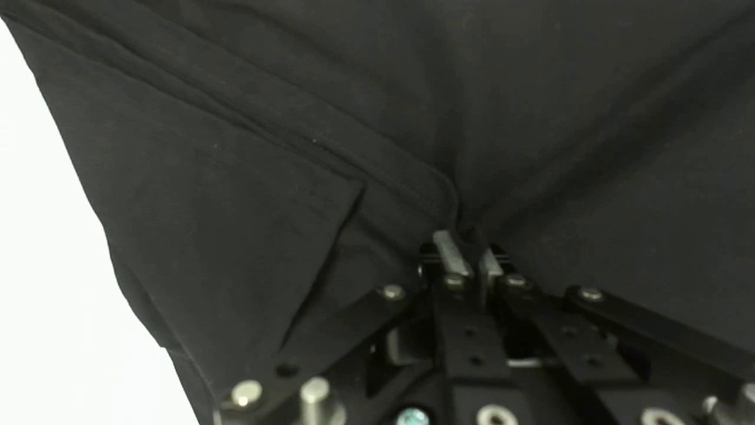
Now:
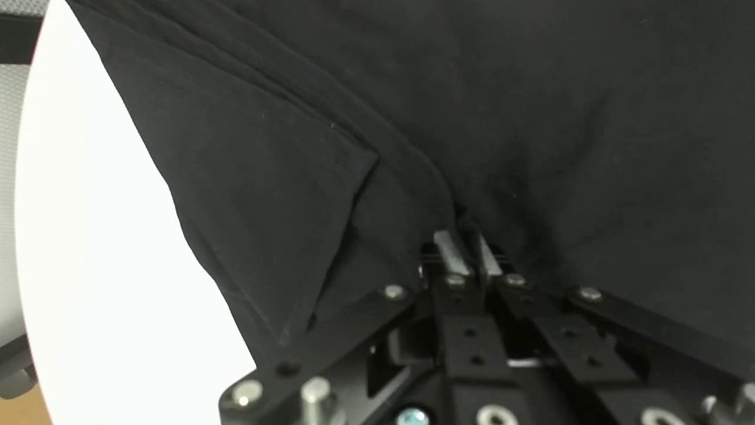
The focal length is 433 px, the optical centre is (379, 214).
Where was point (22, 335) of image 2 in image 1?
out of view
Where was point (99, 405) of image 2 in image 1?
out of view
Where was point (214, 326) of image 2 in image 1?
[137, 379]
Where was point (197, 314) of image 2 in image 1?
[119, 364]
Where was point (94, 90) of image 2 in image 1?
[22, 116]
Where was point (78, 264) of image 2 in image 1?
out of view
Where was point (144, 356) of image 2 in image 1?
[62, 405]
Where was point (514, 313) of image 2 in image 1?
on the gripper
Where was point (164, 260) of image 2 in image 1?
[87, 302]
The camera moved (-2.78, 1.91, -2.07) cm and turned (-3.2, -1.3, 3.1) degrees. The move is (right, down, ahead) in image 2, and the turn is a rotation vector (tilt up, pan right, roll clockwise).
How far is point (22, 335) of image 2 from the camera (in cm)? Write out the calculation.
In image 1: out of view, so can't triangulate
Estimated depth ≈ 50.3 cm
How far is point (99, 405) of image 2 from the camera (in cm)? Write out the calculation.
In image 1: out of view, so can't triangulate
Estimated depth ≈ 39.7 cm
